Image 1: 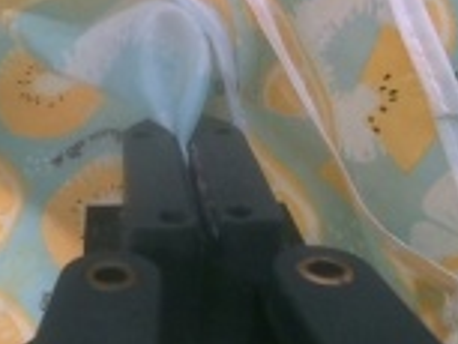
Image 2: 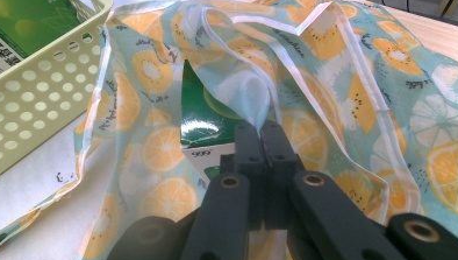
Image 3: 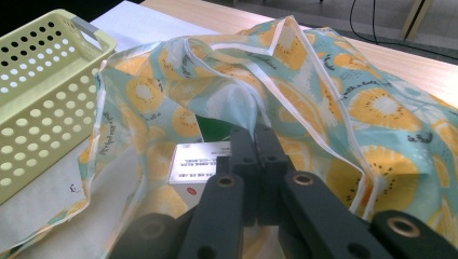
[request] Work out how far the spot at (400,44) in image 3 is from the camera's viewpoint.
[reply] Approximately 120.5 centimetres.
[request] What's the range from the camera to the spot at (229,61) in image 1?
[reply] Approximately 15.8 centimetres.
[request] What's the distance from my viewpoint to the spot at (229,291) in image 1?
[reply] Approximately 8.2 centimetres.
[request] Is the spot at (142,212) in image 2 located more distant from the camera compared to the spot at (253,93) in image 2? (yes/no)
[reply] Yes.
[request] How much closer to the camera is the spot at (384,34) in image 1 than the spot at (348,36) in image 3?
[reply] 112.2 centimetres.
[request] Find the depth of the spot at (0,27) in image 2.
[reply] Approximately 30.2 centimetres.
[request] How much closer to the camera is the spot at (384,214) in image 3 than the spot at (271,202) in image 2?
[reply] 2.2 centimetres.
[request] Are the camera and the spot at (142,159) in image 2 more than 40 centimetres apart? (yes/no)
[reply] No.
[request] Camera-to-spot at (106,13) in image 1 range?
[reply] Approximately 16.0 centimetres.
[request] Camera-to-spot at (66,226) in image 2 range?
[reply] Approximately 21.2 centimetres.
